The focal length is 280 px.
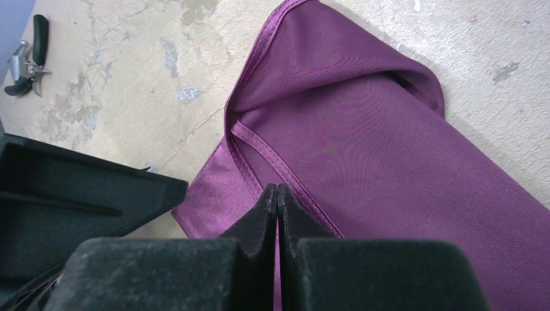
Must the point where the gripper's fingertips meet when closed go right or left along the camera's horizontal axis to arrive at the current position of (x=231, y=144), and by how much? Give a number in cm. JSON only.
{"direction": "left", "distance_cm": 2.7}

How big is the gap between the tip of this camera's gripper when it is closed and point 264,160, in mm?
23

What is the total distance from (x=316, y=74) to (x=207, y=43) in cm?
11.2

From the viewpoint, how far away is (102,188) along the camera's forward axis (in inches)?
5.39

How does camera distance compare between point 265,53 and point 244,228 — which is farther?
point 265,53

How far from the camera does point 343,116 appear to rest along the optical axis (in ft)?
0.46

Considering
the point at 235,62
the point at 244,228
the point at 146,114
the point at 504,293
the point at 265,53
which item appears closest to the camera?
the point at 244,228

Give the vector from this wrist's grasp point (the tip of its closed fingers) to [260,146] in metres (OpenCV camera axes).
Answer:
(-0.010, -0.023, 0.014)

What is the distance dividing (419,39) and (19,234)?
0.20m

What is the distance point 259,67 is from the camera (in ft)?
0.48

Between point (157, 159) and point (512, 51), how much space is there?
0.23 m

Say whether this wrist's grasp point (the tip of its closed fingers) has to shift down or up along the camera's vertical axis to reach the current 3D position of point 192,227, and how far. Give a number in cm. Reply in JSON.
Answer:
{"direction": "down", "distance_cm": 3.1}

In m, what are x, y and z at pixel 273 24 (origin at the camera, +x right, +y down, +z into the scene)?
(-0.004, -0.068, 0.140)

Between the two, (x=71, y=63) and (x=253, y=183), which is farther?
(x=71, y=63)

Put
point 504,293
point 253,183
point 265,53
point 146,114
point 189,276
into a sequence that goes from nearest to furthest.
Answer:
point 189,276 → point 504,293 → point 265,53 → point 253,183 → point 146,114

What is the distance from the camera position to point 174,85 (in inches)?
8.70

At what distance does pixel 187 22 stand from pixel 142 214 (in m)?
0.15

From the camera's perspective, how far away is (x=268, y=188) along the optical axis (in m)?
0.13

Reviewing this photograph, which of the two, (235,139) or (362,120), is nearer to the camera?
(362,120)

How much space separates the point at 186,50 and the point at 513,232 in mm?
226

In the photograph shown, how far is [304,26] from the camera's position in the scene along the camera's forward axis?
138 mm

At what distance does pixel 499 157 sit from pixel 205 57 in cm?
18.7

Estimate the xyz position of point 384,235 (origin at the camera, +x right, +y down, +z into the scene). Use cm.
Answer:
(4.9, 3.6, 13.3)

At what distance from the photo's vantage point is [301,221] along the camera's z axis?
3.63 inches

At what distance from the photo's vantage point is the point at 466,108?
0.12m

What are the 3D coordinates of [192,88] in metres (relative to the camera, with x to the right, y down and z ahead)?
(-0.065, -0.054, 0.210)

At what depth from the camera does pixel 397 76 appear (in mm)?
129
